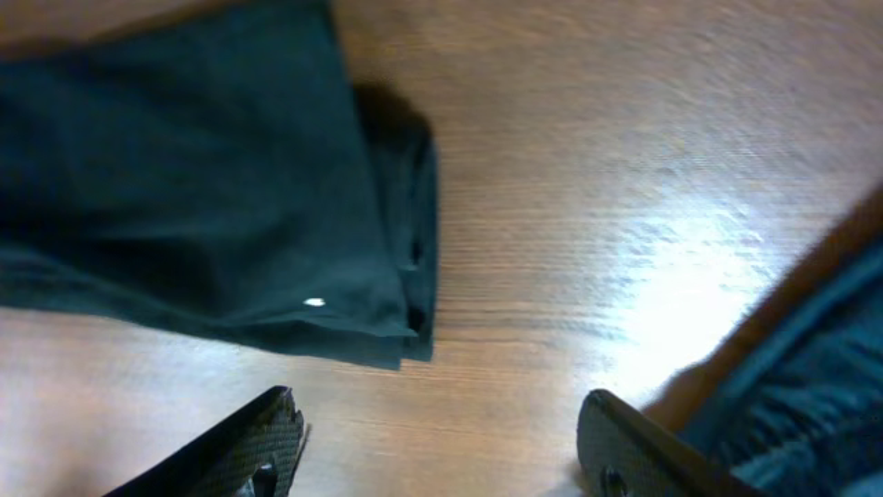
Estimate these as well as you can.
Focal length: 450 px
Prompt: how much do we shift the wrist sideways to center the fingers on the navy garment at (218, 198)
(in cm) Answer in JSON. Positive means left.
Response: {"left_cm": 9.8}

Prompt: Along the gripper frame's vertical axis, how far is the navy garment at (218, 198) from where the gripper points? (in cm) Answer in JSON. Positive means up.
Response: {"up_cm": 0.9}

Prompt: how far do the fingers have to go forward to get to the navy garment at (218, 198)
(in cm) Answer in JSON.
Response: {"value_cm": 11.6}

